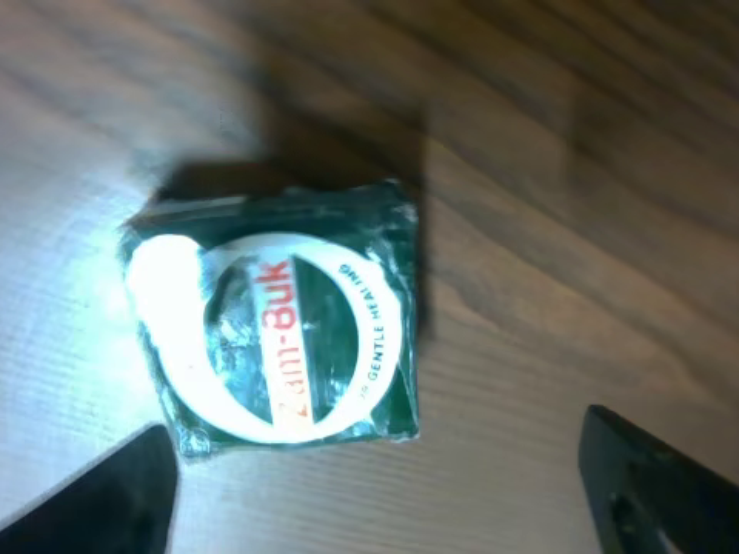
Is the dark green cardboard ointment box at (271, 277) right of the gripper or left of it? Confirmed: left.
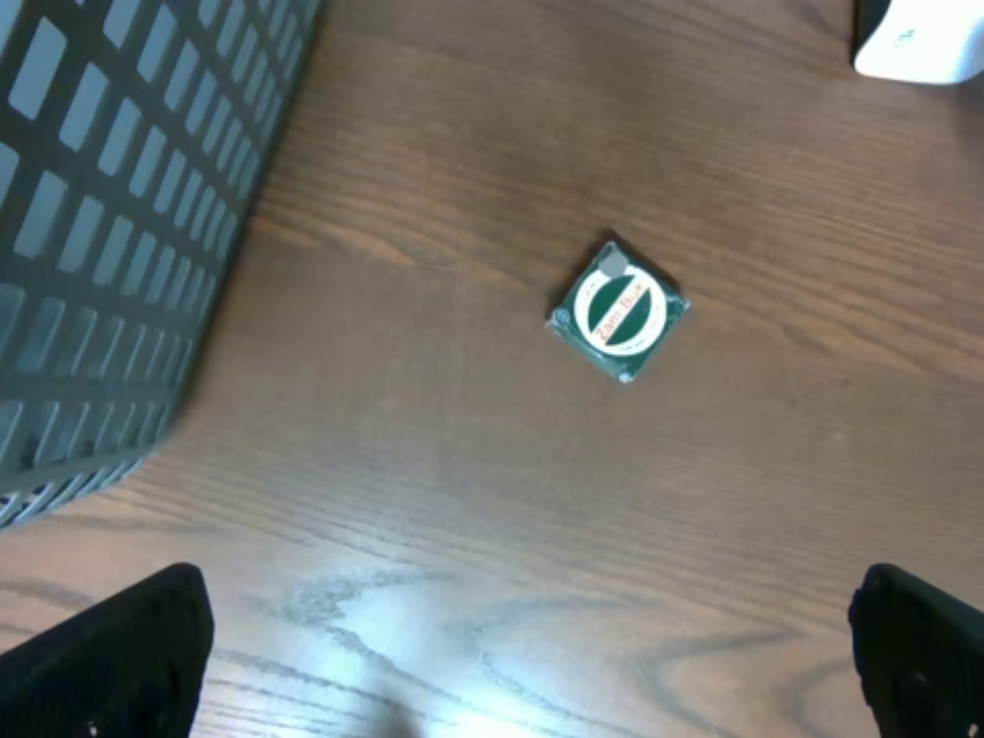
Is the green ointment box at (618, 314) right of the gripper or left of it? Confirmed: right.
